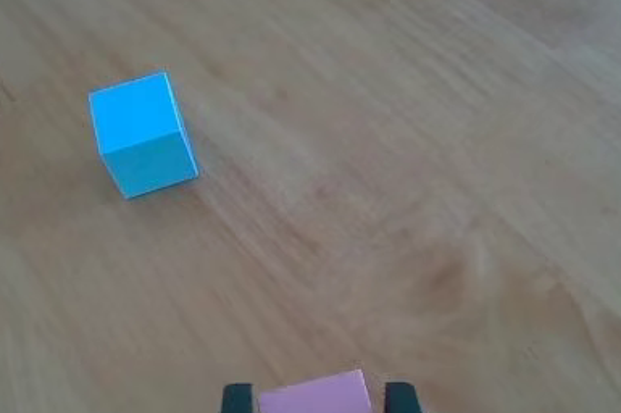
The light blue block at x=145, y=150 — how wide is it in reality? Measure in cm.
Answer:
About 3.0 centimeters, judging by the image.
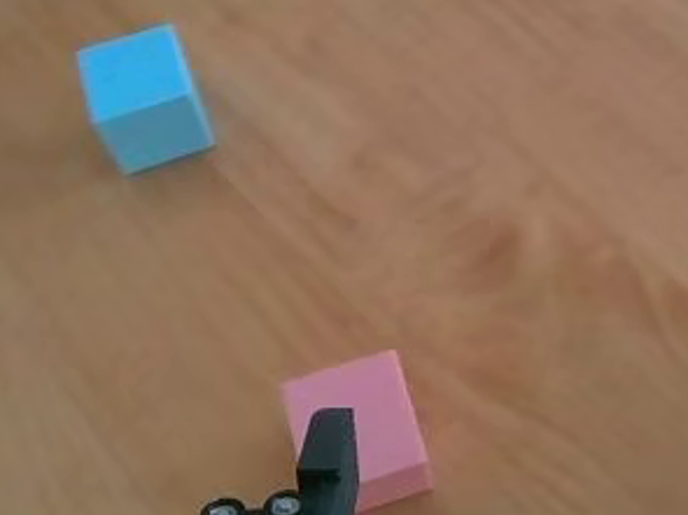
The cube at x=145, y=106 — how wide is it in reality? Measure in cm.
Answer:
About 3.1 centimeters, judging by the image.
